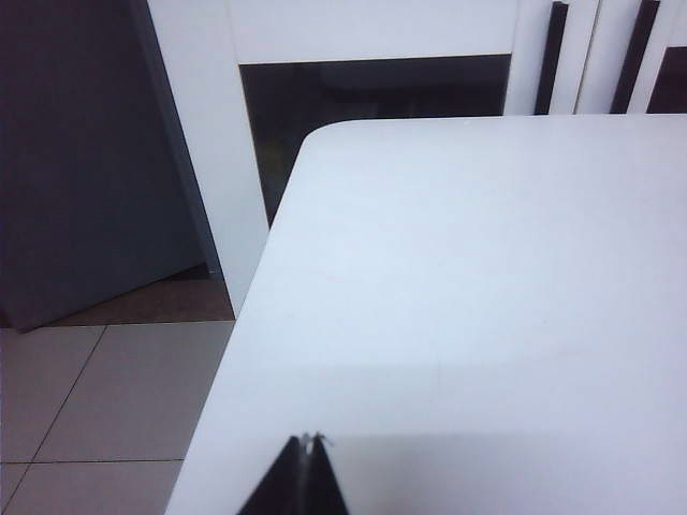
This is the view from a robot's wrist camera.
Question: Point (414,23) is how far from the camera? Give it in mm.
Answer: 443 mm.

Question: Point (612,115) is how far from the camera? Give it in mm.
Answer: 432 mm.

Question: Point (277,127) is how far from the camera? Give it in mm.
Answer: 514 mm.

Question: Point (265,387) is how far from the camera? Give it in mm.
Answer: 216 mm.

